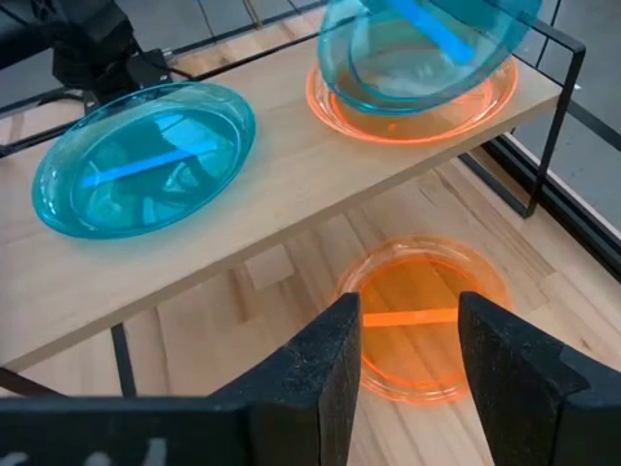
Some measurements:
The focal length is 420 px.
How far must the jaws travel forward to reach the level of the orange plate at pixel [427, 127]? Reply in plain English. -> The approach depth from the fingertips to the orange plate at pixel [427, 127] is about 210 millimeters.
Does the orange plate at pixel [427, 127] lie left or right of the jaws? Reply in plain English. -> For alignment with the orange plate at pixel [427, 127], the direction of travel is right.
